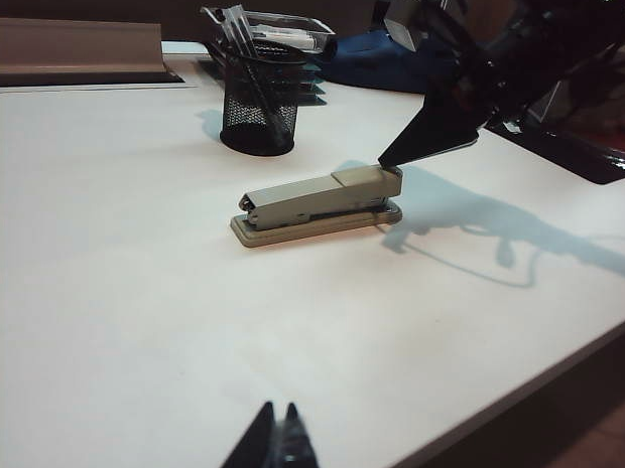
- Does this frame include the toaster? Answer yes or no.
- no
- What's the camera's distance to point <345, 409> in mm? Answer in a sentence.
- It's about 250 millimeters away.
- What depth does the camera see point <391, 102> at in mm? Tell me briefly.
- Estimated at 722 millimeters.
- Give the pixel coordinates of the stapler. Answer n/a if you can't see it.
- <318, 199>
